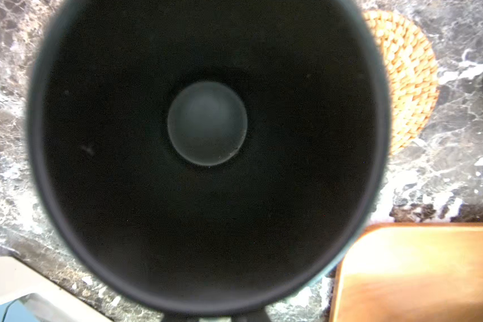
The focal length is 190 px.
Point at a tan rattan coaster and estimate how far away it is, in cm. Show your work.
Position in the image: (405, 46)
Edge pixels: (395, 12), (419, 132)
Apparent span = √((419 - 395)² + (132 - 12)²) = 122 px
True span ≈ 8.3 cm
Depth = focal length · true span / apparent span = 190 · 8.3 / 122 = 12.9 cm
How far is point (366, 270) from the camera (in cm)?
17.3
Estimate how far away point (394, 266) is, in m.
0.171
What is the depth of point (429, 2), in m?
0.129
